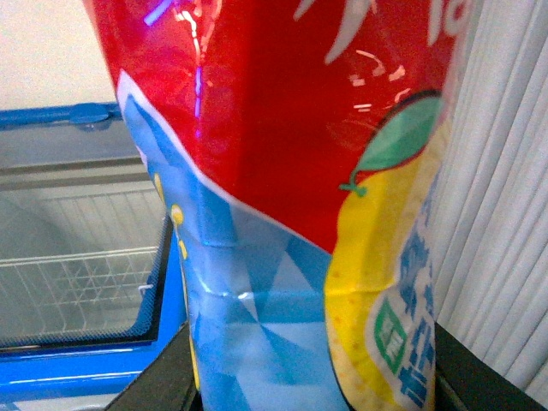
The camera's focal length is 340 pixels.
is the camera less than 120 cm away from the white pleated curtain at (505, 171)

Yes.

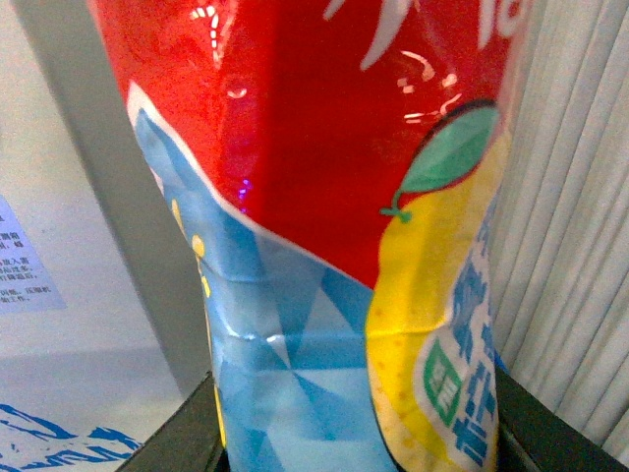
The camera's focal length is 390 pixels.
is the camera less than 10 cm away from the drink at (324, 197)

Yes.

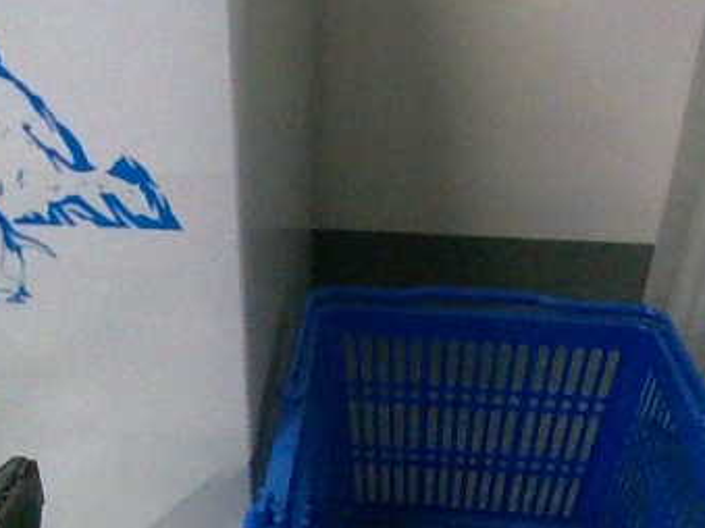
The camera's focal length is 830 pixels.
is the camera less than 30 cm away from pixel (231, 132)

No.

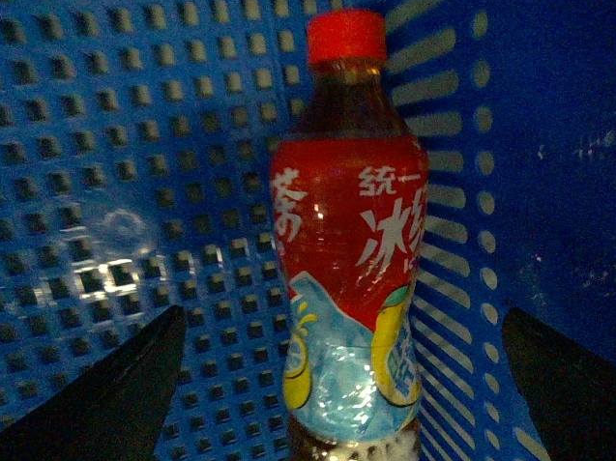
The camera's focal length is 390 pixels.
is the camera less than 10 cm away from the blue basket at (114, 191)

No.

